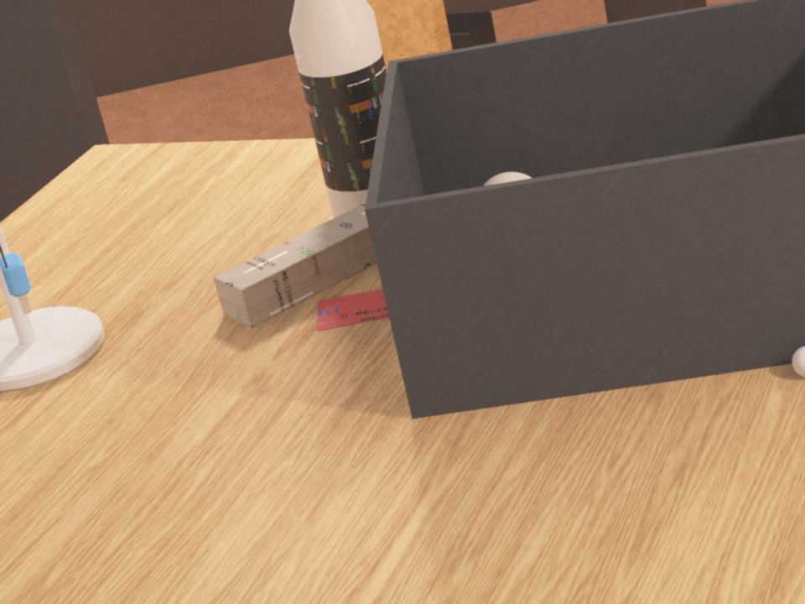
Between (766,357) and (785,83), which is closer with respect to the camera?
(766,357)

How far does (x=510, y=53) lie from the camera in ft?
4.922

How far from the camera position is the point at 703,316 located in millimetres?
1276

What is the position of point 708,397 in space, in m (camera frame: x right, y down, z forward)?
(0.214, 0.067, 1.272)

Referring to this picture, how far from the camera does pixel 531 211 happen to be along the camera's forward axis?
1.245 m

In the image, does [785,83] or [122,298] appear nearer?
[785,83]

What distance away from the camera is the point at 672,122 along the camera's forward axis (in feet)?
4.991

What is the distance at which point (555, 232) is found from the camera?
4.106ft

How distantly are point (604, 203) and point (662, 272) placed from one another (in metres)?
0.067

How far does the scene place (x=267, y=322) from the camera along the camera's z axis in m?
1.513

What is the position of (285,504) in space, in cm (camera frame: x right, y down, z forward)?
(-8.1, 14.0, 125.6)

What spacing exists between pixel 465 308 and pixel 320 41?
0.376m

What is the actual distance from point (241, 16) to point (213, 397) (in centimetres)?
361.5

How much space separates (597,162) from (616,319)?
0.292 metres

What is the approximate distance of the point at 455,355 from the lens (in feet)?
4.263

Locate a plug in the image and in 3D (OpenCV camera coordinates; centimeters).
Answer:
(17, 279), at (-28.5, -1.6, 134.5)

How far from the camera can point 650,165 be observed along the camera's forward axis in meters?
1.225
